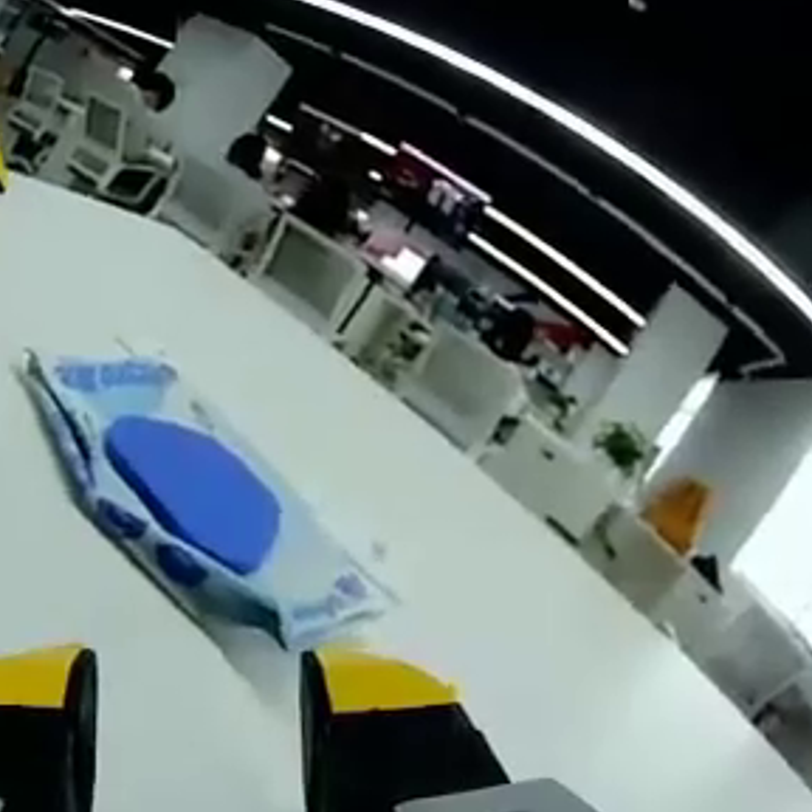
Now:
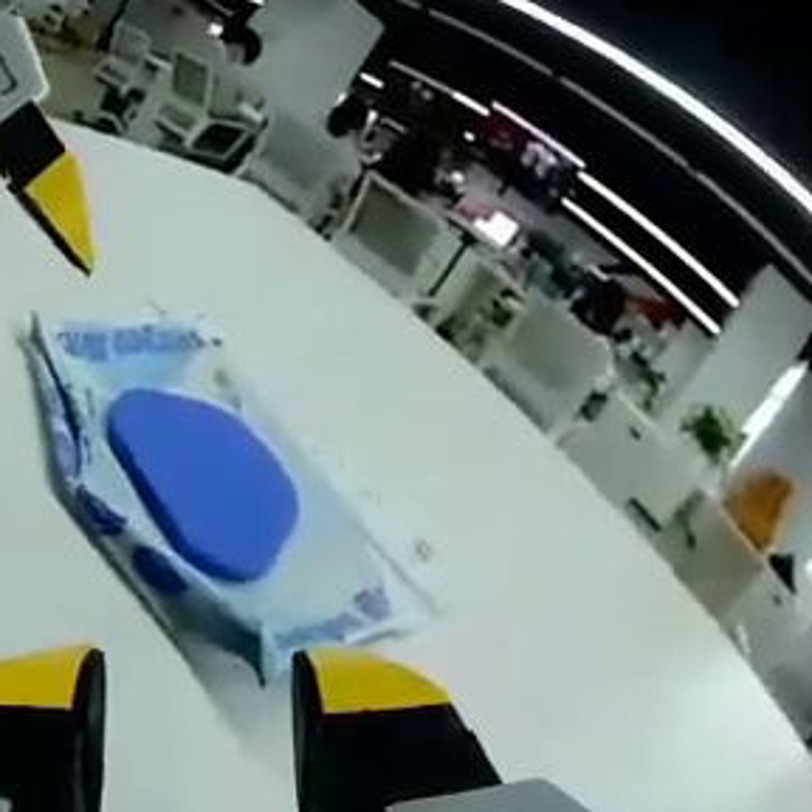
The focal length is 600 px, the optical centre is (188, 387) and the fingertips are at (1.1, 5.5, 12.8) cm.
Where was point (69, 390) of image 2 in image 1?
[72, 416]
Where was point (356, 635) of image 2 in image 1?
[343, 613]
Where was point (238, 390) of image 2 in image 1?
[210, 416]
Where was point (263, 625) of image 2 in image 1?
[278, 602]
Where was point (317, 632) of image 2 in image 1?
[315, 610]
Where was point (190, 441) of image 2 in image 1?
[180, 458]
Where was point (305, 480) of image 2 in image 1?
[280, 490]
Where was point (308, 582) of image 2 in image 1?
[299, 571]
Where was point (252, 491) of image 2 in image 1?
[240, 499]
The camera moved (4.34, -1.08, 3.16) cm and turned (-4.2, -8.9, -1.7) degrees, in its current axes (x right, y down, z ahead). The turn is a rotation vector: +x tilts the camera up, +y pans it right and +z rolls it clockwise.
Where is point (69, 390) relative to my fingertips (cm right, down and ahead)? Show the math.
Match in image 1: (72, 416)
Lens distortion: small
Corrected for the turn = (72, 416) rotated by (4.2, 8.9, 1.7) degrees = (167, 370)
Disparity in x = 167 - 69 = 98 px
Pixels from centre = 167 - 188 = -21 px
Depth = (focal length * move right - pixels from centre * move ahead) / disparity = (600 * 4.34 - (-21) * 3.16) / 98 = (2604 - (-66.36)) / 98 = 2670.36 / 98 = 27.2 cm
Right of the camera = (x - centre x) * depth / focal length = (69 - 188) * 27.2 / 600 = -5.4 cm
Down from the camera = (y - centre y) * depth / focal length = (390 - 387) * 27.2 / 600 = 0.1 cm
From the fingertips = (right, down, depth) - fingertips = (-5.4, 0.1, 27.2) - (1.1, 5.5, 12.8) = (-6.5, -5.4, 14.4) cm
Would closing now pinch that exact spot? no
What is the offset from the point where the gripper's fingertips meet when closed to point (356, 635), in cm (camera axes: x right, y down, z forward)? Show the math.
Match in image 1: (343, 613)
Lens distortion: significant, but it mostly cancels in the depth
Corrected for the turn = (343, 613) rotated by (4.2, 8.9, 1.7) degrees = (435, 580)
Disparity in x = 435 - 356 = 79 px
Pixels from centre = 435 - 188 = 247 px
Depth = (focal length * move right - pixels from centre * move ahead) / disparity = (600 * 4.34 - 247 * 3.16) / 79 = (2604 - 780.52) / 79 = 1823.48 / 79 = 23.1 cm
Right of the camera: about 7.1 cm
Down from the camera: about 10.5 cm
From the fingertips = (right, down, depth) - fingertips = (7.1, 10.5, 23.1) - (1.1, 5.5, 12.8) = (6.0, 5.0, 10.3) cm
Would closing now pinch that exact spot? no
